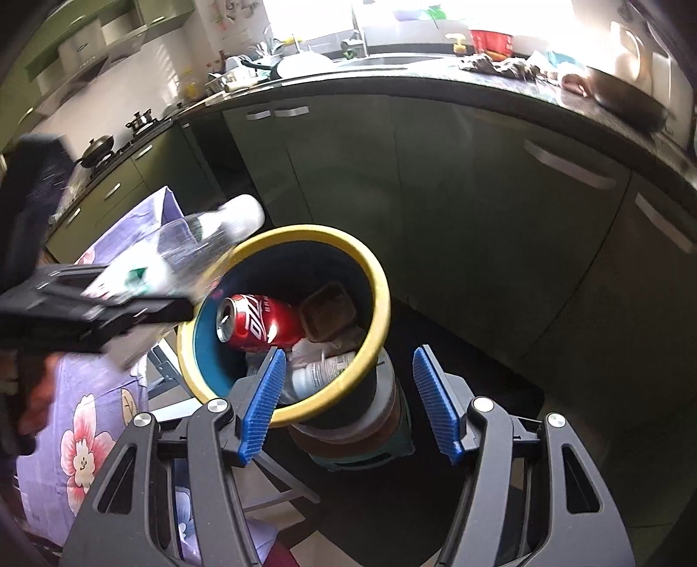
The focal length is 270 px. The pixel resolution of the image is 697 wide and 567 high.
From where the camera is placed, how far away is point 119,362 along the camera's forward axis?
0.365ft

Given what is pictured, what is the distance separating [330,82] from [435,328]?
0.818m

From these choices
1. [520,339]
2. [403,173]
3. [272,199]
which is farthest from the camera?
[272,199]

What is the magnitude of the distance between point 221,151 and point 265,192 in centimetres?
36.3

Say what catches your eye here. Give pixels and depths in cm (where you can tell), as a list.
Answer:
- cluttered countertop (436,83): 27.5 cm
- small white bottle (318,374): 30.5 cm
- stool-like stand (366,440): 45.9 cm
- brown tray (329,309): 36.0 cm
- purple flowered cloth (95,418)
- bin (383,296): 24.2 cm

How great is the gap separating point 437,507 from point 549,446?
807mm

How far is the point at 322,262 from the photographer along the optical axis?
338 mm

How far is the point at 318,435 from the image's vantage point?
420 mm

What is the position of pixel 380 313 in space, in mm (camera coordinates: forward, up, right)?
(230, -22, 30)

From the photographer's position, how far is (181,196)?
1.569 meters

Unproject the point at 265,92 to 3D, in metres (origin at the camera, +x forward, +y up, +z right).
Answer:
(0.534, 0.500, -0.204)

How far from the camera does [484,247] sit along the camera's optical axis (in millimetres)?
464

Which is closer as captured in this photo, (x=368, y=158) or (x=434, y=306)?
(x=368, y=158)

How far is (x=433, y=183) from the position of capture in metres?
0.446

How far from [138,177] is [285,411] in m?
1.899

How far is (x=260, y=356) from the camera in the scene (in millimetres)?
349

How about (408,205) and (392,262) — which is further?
(392,262)

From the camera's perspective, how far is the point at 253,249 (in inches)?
13.01
